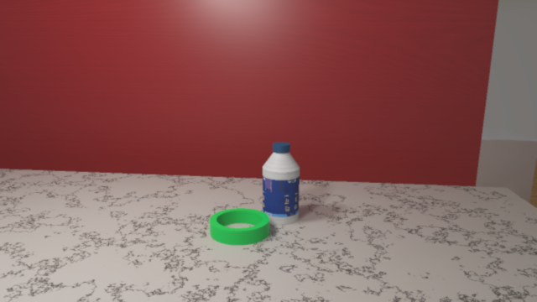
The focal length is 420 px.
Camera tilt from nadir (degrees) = 77
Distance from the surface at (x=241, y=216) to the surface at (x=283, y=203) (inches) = 3.1
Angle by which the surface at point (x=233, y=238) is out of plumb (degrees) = 0
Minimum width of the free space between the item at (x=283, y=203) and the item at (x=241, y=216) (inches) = 0.5
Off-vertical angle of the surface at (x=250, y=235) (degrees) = 0
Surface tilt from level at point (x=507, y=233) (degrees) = 0
